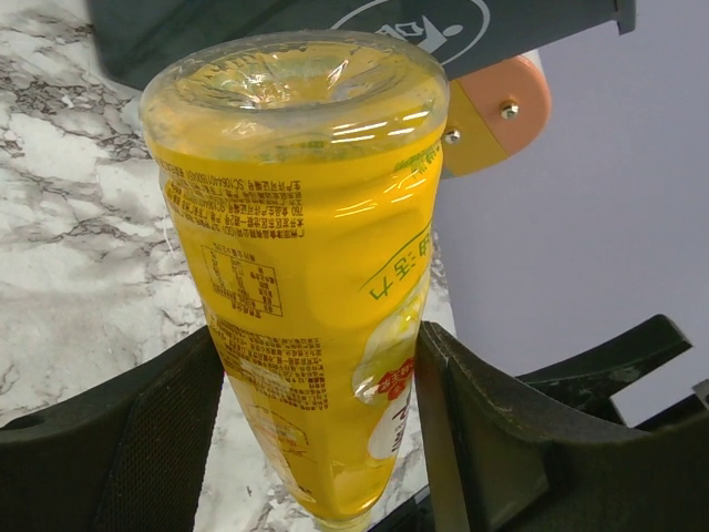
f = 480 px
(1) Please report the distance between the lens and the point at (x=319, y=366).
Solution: approximately 4.5 inches
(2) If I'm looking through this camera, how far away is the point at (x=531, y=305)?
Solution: approximately 32.0 inches
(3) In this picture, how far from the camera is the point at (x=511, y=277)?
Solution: approximately 32.8 inches
